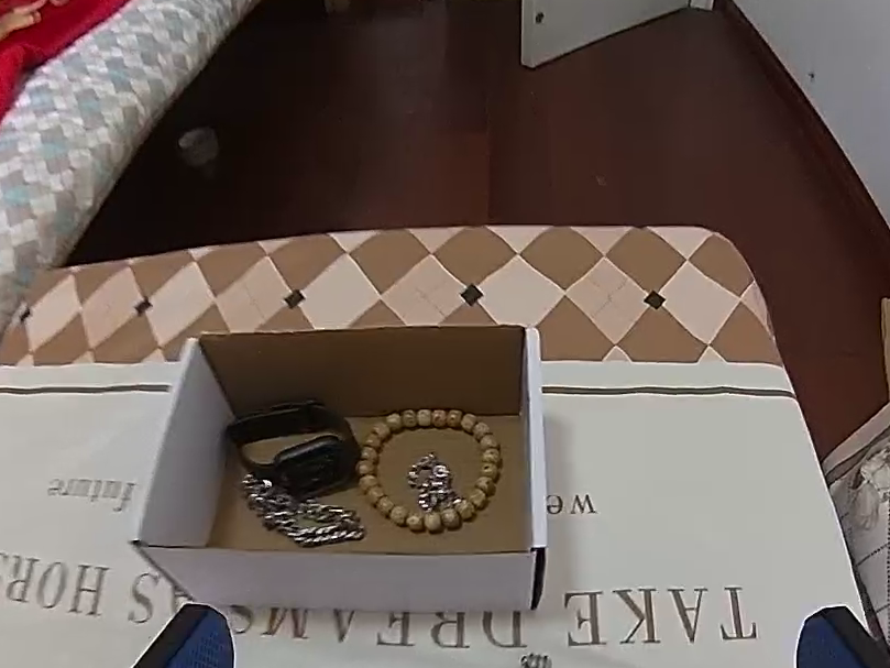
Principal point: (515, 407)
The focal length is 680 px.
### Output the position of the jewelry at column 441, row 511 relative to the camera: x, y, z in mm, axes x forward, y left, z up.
346, 37, -48

